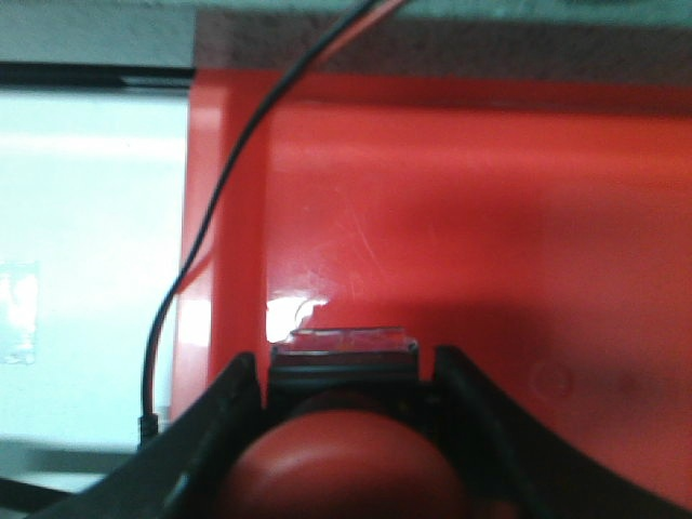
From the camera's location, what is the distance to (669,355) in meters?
0.19

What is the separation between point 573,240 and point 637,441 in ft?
0.25

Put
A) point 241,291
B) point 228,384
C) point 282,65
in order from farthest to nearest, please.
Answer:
point 241,291 → point 282,65 → point 228,384

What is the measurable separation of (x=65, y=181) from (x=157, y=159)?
0.04 m

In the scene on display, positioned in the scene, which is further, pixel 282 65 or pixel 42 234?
pixel 42 234

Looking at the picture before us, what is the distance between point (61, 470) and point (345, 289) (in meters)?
0.13

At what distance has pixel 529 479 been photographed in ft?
0.22

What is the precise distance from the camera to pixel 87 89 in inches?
8.05

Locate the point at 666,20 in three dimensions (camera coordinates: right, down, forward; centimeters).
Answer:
(6.9, -5.0, 11.6)

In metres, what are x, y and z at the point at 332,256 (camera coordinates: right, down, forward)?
(-0.006, 0.003, 0.194)

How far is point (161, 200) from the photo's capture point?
0.20 m

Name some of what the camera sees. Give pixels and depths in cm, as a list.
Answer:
- red button (343,464): 7.4 cm
- red tray (487,237): 19.4 cm

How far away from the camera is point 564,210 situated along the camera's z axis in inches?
7.66

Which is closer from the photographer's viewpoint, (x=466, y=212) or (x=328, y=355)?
(x=328, y=355)

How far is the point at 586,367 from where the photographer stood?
0.629 ft

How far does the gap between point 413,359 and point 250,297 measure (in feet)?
0.32

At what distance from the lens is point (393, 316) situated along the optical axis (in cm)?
19.2

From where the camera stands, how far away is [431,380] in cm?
9.7
